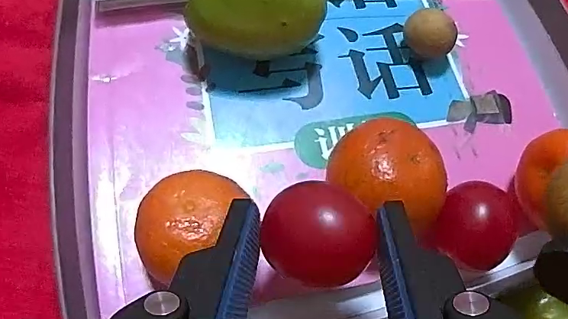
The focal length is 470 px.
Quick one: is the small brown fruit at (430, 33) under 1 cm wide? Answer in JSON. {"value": false}
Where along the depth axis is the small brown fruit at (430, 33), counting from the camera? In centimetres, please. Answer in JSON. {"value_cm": 19.9}
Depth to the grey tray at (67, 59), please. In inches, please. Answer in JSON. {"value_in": 6.0}
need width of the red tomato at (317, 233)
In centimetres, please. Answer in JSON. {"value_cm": 3.0}
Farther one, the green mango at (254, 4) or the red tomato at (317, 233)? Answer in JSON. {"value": "green mango"}
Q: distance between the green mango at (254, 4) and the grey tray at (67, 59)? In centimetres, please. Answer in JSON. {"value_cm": 7.2}
